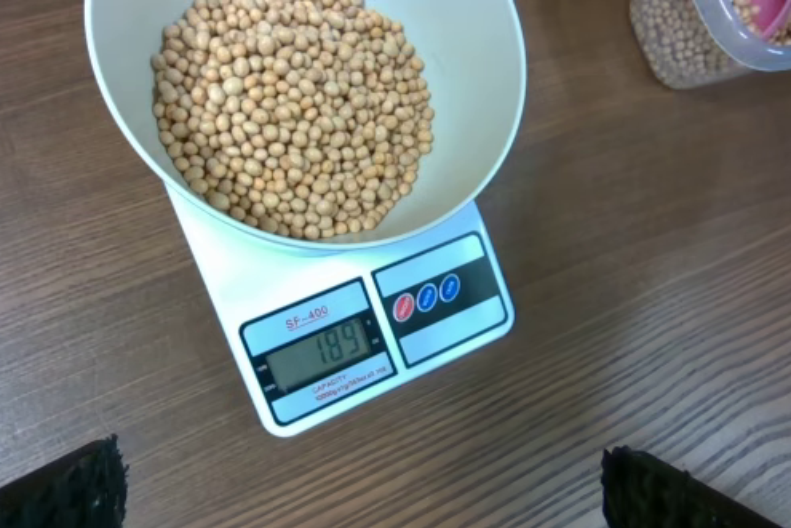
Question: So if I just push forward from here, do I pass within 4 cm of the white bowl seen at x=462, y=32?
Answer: no

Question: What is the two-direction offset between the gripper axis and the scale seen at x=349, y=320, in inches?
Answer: The alignment correction needed for the scale seen at x=349, y=320 in the gripper frame is 0.6 in to the left and 2.4 in down.

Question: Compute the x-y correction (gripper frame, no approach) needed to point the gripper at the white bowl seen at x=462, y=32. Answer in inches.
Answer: It's 1.6 in to the right and 2.9 in up in the gripper's frame.

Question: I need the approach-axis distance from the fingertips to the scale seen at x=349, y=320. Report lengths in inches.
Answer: I'd say 6.4 in.

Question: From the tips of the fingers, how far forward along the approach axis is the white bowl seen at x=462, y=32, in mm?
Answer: Roughly 200 mm ahead of the tips.

